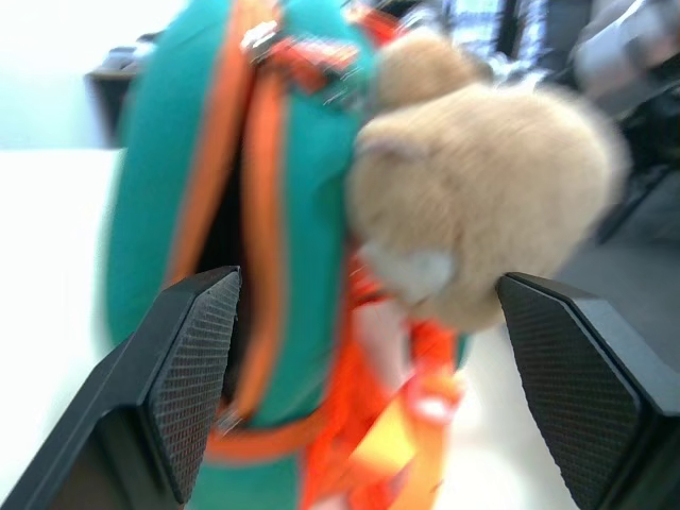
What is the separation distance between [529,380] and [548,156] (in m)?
0.056

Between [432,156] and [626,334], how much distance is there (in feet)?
0.194

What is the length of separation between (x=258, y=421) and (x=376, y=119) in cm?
9.5

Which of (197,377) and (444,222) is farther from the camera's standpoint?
(444,222)

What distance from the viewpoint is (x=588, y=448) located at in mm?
68

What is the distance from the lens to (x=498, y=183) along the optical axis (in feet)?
0.343

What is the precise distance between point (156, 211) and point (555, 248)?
4.18 inches

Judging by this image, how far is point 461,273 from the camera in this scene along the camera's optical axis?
0.111 meters

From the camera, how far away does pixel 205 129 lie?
106mm

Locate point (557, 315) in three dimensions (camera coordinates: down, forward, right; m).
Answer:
(0.011, 0.077, 0.040)

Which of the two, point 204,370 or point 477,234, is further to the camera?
point 477,234

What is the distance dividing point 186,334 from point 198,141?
0.057 meters

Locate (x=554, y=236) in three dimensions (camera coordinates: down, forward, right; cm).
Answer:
(-0.5, 11.0, 5.7)

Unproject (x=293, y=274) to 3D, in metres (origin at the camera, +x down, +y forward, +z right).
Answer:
(0.005, 0.118, -0.013)

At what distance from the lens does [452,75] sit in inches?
5.04

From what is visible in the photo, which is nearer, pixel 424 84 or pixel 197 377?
pixel 197 377

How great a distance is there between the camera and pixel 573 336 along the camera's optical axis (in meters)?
0.070

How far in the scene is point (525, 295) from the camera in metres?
0.094

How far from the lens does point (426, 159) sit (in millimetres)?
108

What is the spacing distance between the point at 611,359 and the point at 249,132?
0.095 meters

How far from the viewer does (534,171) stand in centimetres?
10.5
